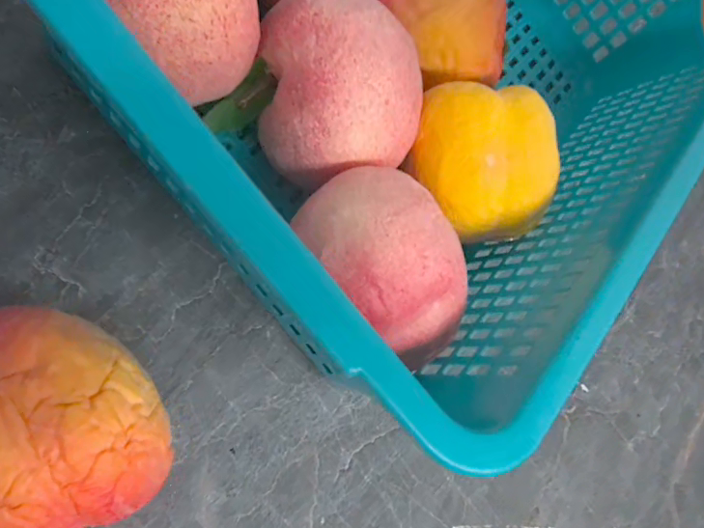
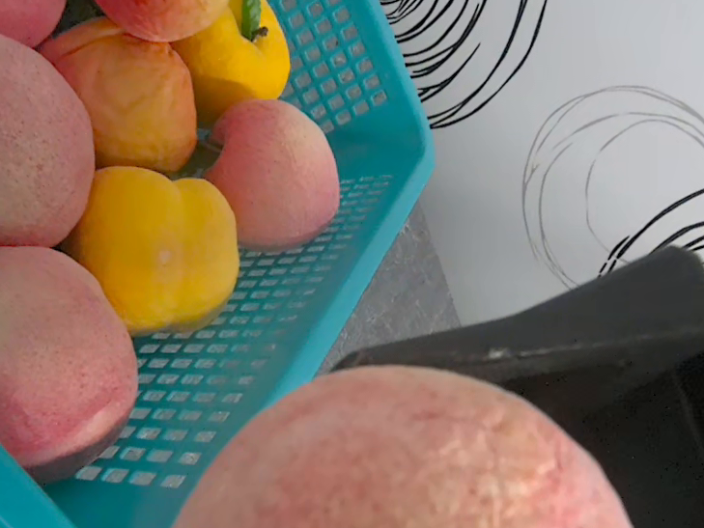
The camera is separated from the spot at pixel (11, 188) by 22.9 centimeters.
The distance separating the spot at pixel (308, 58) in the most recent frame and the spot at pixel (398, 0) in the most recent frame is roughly 28.3 centimeters.
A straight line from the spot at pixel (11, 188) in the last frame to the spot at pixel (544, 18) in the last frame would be 52.3 centimeters long.
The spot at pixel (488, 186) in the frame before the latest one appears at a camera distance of 28.8 centimeters.
